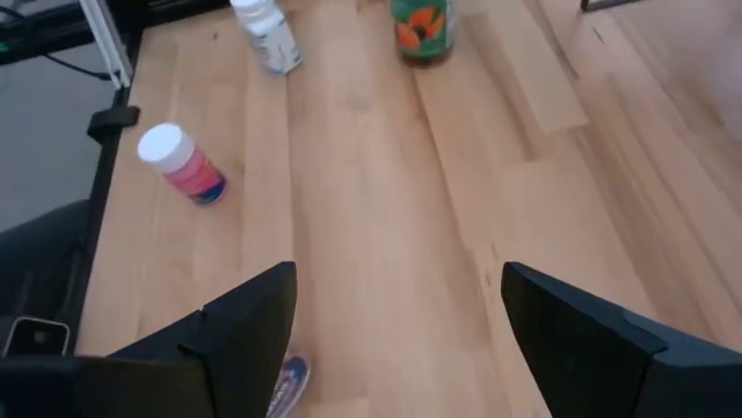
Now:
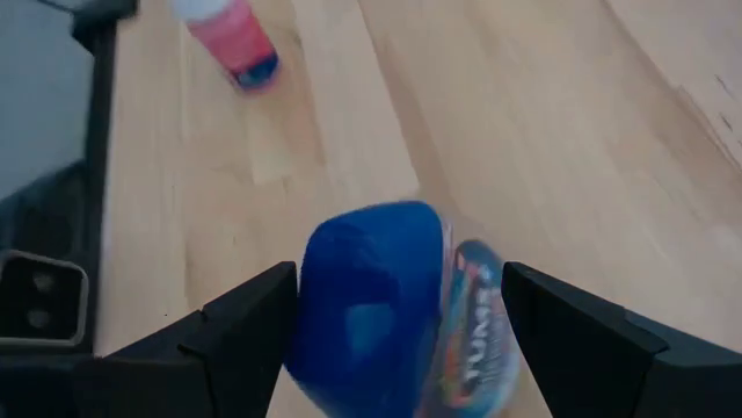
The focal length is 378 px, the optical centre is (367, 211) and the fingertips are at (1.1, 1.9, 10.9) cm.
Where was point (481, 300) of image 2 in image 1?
[281, 388]
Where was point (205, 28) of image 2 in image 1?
[174, 174]
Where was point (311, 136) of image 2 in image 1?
[236, 246]
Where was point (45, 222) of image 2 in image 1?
[47, 289]
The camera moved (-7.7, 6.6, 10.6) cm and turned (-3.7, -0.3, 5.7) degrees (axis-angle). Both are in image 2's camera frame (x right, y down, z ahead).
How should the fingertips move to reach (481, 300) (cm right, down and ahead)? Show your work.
Match in image 1: (281, 388)
Lens distortion: small
Without the rotation = (281, 388) rotated by (3.7, 0.3, -5.7) degrees = (302, 366)
Parallax in x = 302 - 481 = -179 px
Pixels from centre = 302 - 367 = -65 px
Depth = (focal length * move right - pixels from centre * move ahead) / parallax = (378 * (-7.7) - (-65) * 10.6) / (-179) = (-2910.6 - (-689)) / (-179) = -2221.6 / (-179) = 12.4 cm
Right of the camera = (x - centre x) * depth / focal length = (481 - 367) * 12.4 / 378 = 3.7 cm
Down from the camera = (y - centre y) * depth / focal length = (300 - 211) * 12.4 / 378 = 2.9 cm
Offset = (right, down, depth) - fingertips = (3.7, 2.9, 12.4) - (1.1, 1.9, 10.9) = (2.6, 1.0, 1.5) cm
Would closing now pinch that exact spot? maybe
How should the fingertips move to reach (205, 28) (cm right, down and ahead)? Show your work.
Match in image 1: (174, 174)
Lens distortion: small
Without the rotation = (174, 174) rotated by (3.7, 0.3, -5.7) degrees = (171, 169)
Parallax in y = 169 - 28 = 141 px
Pixels from centre = 169 - 211 = -42 px
Depth = (focal length * move down - pixels from centre * move ahead) / parallax = (378 * 6.6 - (-42) * 10.6) / 141 = (2494.8 - (-445.2)) / 141 = 2940 / 141 = 20.9 cm
Right of the camera = (x - centre x) * depth / focal length = (205 - 367) * 20.9 / 378 = -9.0 cm
Down from the camera = (y - centre y) * depth / focal length = (28 - 211) * 20.9 / 378 = -10.1 cm
Offset = (right, down, depth) - fingertips = (-9.0, -10.1, 20.9) - (1.1, 1.9, 10.9) = (-10.1, -12.0, 10.0) cm
Would closing now pinch that exact spot? no
